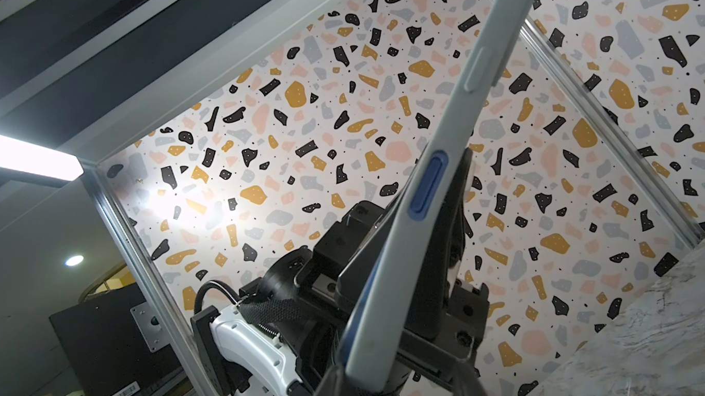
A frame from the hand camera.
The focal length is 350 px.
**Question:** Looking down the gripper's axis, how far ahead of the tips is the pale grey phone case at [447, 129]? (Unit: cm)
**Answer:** about 3.9 centimetres

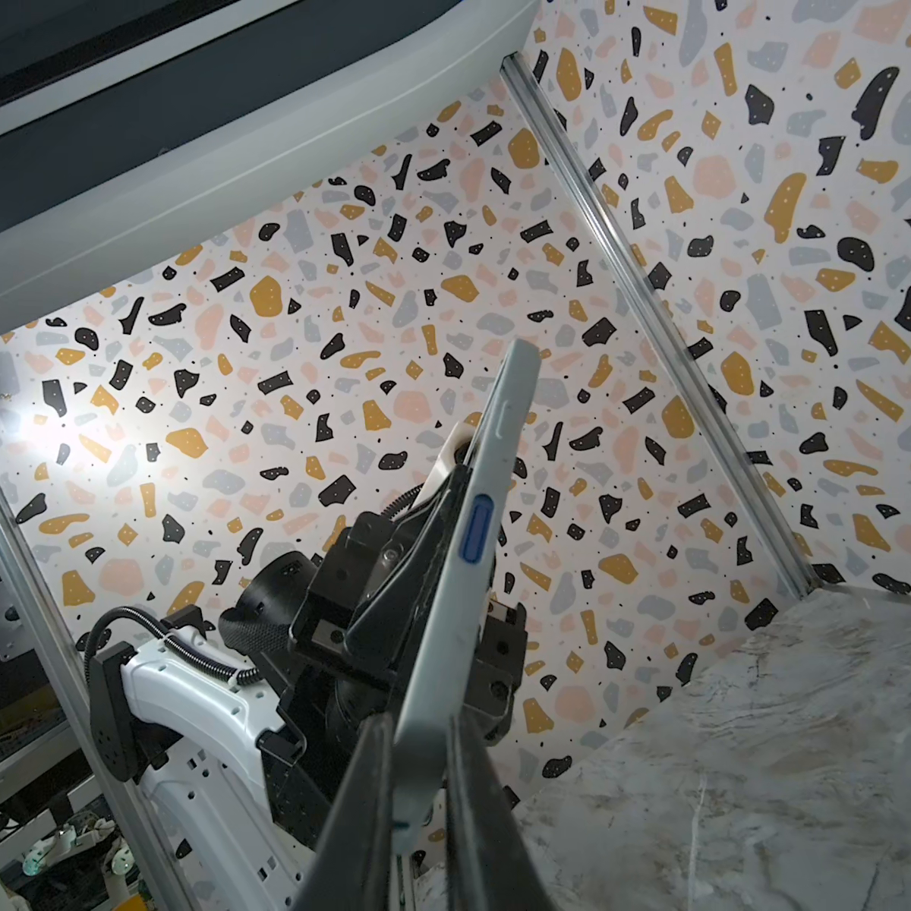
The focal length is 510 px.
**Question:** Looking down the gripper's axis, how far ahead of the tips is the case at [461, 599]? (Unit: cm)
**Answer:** about 2.4 centimetres

